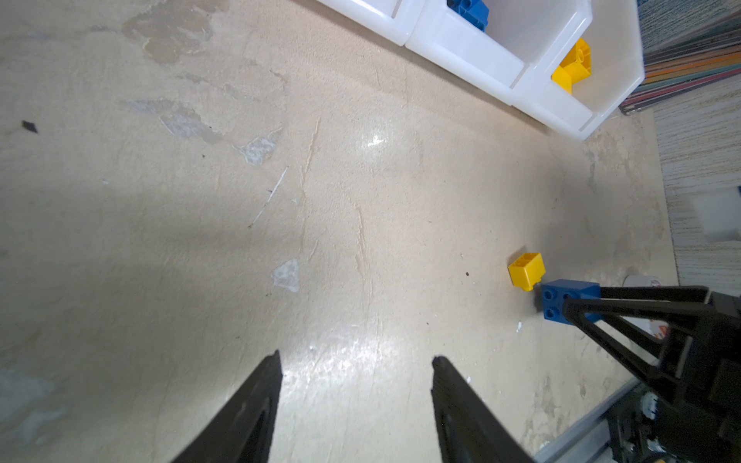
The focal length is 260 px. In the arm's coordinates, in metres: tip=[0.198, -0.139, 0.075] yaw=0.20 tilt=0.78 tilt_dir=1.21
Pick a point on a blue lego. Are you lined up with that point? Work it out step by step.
Blue lego: pixel (559, 290)
Going straight down, the gripper lands at: (302, 335)
Error right in the picture ≈ 0.236 m
Error up in the picture ≈ 0.017 m
Picture right, in the arm's axes = (cos(yaw), sin(yaw)) = (cos(0.20), sin(0.20)) = (0.980, 0.199)
Picture up, in the arm's axes = (-sin(yaw), cos(yaw)) = (-0.199, 0.980)
Move = error right · picture right + error up · picture up = 0.236 · (0.980, 0.199) + 0.017 · (-0.199, 0.980) = (0.228, 0.064) m
New position = tip + move = (0.198, -0.139) + (0.228, 0.064) = (0.426, -0.075) m
Length of the move = √(0.228² + 0.064²) = 0.237 m
Lined up (within 0.02 m)? 0.237 ≥ 0.02, so no
